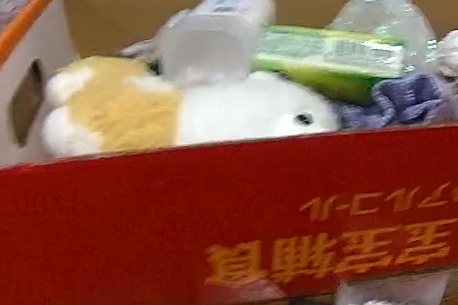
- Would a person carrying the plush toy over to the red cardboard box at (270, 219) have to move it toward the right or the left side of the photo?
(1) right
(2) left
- 1
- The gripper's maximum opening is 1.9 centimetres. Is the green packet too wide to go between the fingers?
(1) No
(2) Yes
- 2
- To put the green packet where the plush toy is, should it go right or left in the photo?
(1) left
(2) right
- 1
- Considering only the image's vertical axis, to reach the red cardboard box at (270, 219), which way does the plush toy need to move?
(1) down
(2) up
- 1
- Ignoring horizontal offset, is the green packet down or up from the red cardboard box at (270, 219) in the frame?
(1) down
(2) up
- 2
